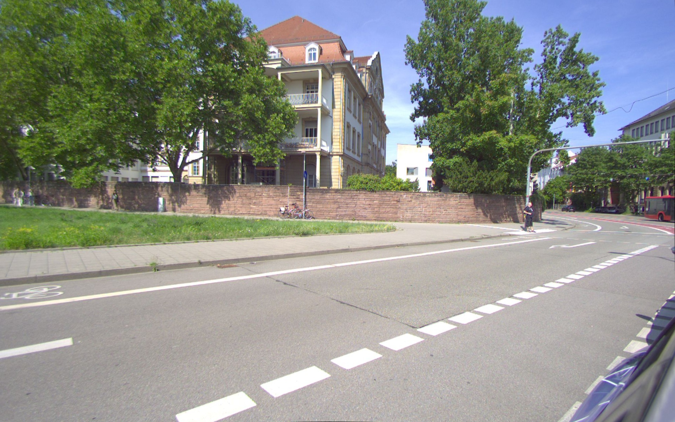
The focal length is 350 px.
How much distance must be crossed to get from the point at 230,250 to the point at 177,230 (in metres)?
3.69

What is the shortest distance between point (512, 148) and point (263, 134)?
18938mm

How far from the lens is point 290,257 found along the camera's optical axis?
1006 cm

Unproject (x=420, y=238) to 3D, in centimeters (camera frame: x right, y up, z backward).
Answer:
(373, -130, -1480)

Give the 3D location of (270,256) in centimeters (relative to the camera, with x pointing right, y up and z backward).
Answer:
(-173, -131, -965)

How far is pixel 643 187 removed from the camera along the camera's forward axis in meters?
67.2

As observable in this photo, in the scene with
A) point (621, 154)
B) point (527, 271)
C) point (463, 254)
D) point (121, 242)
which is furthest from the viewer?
point (621, 154)

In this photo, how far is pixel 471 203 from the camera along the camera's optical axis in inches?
1078

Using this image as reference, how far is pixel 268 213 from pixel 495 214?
18298mm

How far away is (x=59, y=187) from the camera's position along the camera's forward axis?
107ft

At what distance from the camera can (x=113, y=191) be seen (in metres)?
28.1

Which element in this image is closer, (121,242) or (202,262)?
(202,262)

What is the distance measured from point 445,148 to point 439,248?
770 inches

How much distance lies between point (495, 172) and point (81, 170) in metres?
33.4

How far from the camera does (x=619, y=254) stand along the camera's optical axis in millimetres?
11323

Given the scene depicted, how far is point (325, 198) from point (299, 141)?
12833 millimetres

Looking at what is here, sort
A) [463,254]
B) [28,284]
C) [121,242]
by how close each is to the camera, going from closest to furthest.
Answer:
1. [28,284]
2. [121,242]
3. [463,254]

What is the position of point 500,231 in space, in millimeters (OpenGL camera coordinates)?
(9602, -1359, -19963)

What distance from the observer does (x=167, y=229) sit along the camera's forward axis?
46.9 feet

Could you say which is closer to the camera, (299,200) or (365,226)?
(365,226)

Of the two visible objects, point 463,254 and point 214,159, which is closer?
point 463,254

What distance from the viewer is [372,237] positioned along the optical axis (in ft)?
47.5

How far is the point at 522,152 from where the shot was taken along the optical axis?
29.4 metres
